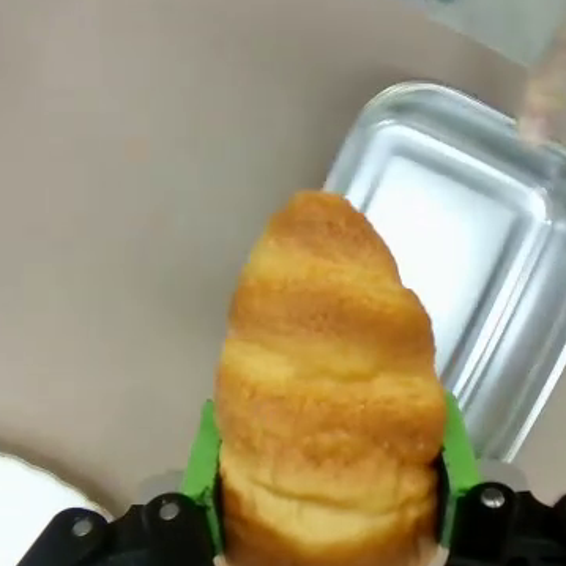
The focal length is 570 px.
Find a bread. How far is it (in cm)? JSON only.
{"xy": [331, 376], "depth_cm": 11.2}
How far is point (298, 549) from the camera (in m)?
0.10
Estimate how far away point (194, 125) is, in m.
0.26
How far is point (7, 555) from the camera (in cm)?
30.4
